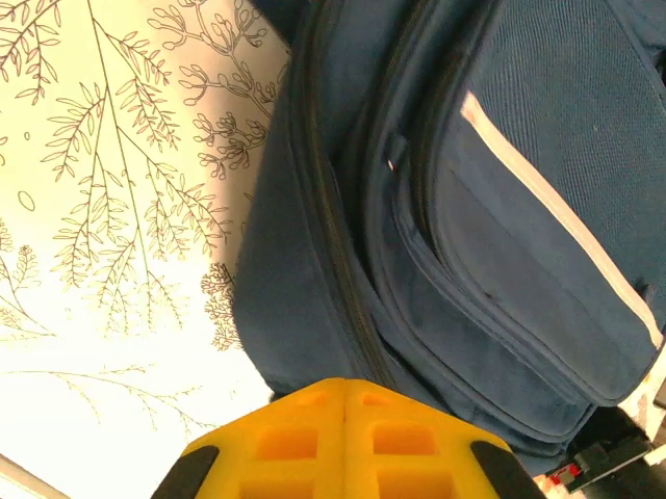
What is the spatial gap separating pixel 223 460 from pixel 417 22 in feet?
0.459

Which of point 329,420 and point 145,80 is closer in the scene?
point 329,420

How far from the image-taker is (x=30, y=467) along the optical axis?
0.164m

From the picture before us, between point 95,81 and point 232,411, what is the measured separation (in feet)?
0.548

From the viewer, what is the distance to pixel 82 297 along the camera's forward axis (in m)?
0.166

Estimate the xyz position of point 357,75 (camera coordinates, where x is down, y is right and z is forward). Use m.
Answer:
(-0.061, 0.007, 0.140)

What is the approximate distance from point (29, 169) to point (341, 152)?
0.385 feet

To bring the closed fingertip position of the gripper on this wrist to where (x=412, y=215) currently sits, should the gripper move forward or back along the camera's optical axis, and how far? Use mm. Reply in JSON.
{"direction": "forward", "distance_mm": 54}

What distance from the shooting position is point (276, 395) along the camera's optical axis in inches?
8.97

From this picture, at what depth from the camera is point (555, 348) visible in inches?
7.83

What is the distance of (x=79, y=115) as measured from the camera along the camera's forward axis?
0.157 meters

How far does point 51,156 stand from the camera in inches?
6.05

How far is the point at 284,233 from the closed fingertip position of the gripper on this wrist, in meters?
0.071

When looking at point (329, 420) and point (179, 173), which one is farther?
point (179, 173)

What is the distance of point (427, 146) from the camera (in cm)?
13.9

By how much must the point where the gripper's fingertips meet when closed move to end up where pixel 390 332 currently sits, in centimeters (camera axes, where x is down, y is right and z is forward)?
(-0.2, 2.0, 6.7)

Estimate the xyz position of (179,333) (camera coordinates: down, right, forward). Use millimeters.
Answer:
(40, -75, 193)

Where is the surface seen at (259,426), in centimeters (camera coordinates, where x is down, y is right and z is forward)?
(3.1, -1.3, 7.0)

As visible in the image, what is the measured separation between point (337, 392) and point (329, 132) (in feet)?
0.310

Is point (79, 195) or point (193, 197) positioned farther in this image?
point (193, 197)

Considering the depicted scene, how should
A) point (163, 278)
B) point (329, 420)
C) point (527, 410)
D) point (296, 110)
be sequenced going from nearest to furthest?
point (329, 420)
point (296, 110)
point (163, 278)
point (527, 410)

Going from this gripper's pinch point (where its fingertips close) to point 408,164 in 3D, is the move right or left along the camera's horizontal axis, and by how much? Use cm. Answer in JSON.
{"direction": "right", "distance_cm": 2.4}

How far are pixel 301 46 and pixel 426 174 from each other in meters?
0.060

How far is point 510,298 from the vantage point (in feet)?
0.580

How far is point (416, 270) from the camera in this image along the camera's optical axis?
0.514ft

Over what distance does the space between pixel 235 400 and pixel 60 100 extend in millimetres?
159

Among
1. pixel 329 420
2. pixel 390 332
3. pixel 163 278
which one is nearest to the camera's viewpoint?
pixel 329 420
